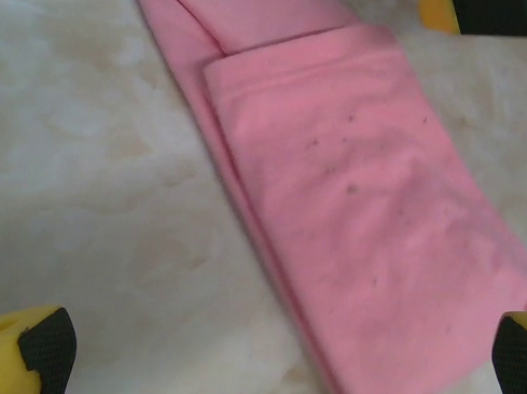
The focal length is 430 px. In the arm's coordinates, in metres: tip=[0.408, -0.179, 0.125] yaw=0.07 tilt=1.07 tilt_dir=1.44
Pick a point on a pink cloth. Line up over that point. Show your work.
Pink cloth: at (398, 269)
Where the gripper would land: (193, 387)
Gap right in the image ≈ 0.092 m
Gap up in the image ≈ 0.055 m
Image right, in the arm's axes = (cos(yaw), sin(yaw)) = (cos(0.07), sin(0.07)) = (0.998, 0.070)
Image up, in the arm's axes = (-sin(yaw), cos(yaw)) = (-0.070, 0.998)
Move = gap right × image right + gap up × image up = 0.092 × (0.998, 0.070) + 0.055 × (-0.070, 0.998) = (0.088, 0.061) m
Target = tip + move = (0.408, -0.179) + (0.088, 0.061) = (0.496, -0.118) m
Distance to move = √(0.088² + 0.061²) = 0.107 m
Already lined up (within 0.02 m)? 0.107 ≥ 0.02, so no
